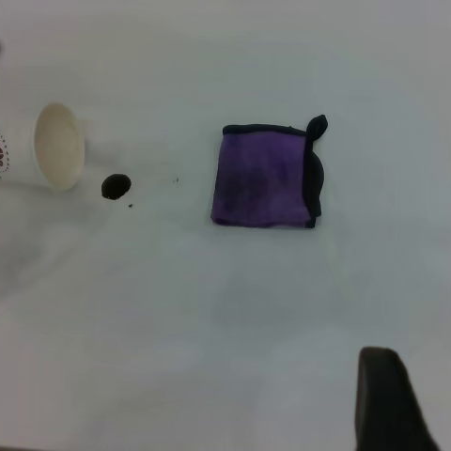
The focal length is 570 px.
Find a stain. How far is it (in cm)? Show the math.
Position in the image: (115, 187)
Edge pixels: (101, 186), (130, 186)
Span in pixels = 130 - 101 = 29 px
Real span ≈ 3.0 cm
Depth = focal length * real span / span in pixels = 570 * 3.0 / 29 = 59.0 cm
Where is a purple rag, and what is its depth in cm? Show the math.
Position in the image: (270, 174)
Edge pixels: (218, 166), (323, 174)
Span in pixels = sqrt((323 - 218)^2 + (174 - 166)^2) = 105 px
Real span ≈ 11.0 cm
Depth = focal length * real span / span in pixels = 570 * 11.0 / 105 = 59.7 cm
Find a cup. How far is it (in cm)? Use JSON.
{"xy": [38, 147], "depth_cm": 58.3}
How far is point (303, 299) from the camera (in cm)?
52.4
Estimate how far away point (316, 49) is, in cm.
69.6
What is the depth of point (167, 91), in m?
0.678
